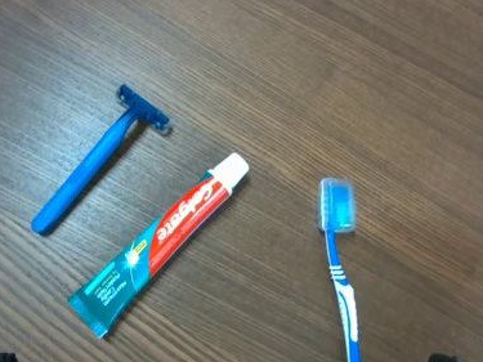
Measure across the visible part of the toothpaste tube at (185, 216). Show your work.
Actual span ≈ 14.5 cm
Edge pixels: (83, 320), (243, 159)
Span in pixels = √((243 − 83)² + (320 − 159)²) = 227 px
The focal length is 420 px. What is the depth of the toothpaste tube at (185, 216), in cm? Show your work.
Depth = focal length × actual span / span in pixels = 420 × 14.5 / 227 = 26.8 cm
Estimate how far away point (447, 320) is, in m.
0.291
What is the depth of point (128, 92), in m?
0.281
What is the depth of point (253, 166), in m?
0.295
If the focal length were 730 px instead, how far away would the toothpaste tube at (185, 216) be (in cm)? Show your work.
Depth = focal length × actual span / span in pixels = 730 × 14.5 / 227 = 46.6 cm
